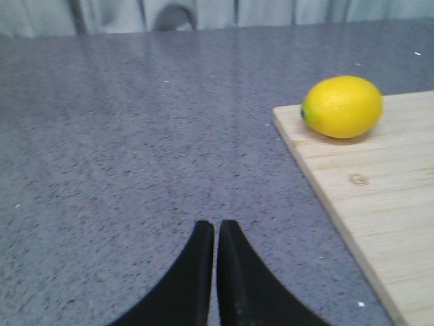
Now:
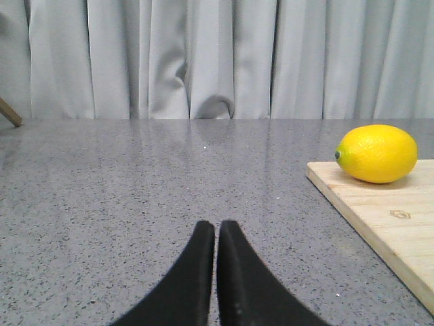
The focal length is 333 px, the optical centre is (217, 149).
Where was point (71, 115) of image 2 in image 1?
[7, 34]
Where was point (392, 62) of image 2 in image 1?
out of view
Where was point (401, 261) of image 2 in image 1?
[352, 240]
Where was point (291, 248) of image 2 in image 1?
[255, 221]
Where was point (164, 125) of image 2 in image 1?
[118, 44]
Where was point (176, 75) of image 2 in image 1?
out of view
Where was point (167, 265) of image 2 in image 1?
[139, 254]
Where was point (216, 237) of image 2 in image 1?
moved
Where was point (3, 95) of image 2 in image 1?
out of view
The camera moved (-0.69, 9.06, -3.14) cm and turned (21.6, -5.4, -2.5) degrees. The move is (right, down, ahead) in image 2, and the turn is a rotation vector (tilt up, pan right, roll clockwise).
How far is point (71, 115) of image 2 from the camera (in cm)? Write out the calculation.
Match in image 1: (7, 34)
Lens distortion: small
Without the rotation = (7, 34) rotated by (-21.6, 5.4, 2.5) degrees = (61, 159)
Shift in y = 159 - 115 = 44 px
Pixels from centre = 159 - 149 = 10 px
Depth = (focal length · move down - pixels from centre · move ahead) / shift = (333 · 9.06 - 10 · (-3.14)) / 44 = (3016.98 - (-31.4)) / 44 = 3048.38 / 44 = 69.3 cm
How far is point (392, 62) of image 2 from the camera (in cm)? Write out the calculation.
Match in image 1: out of view, so can't triangulate
Depth by eye ≈ 72.5 cm
